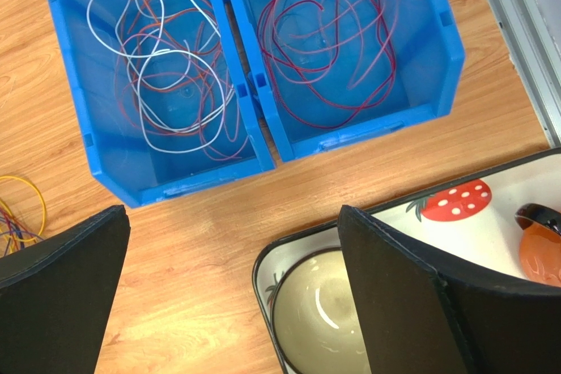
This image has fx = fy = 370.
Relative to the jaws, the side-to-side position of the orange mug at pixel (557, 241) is 10 inches right.
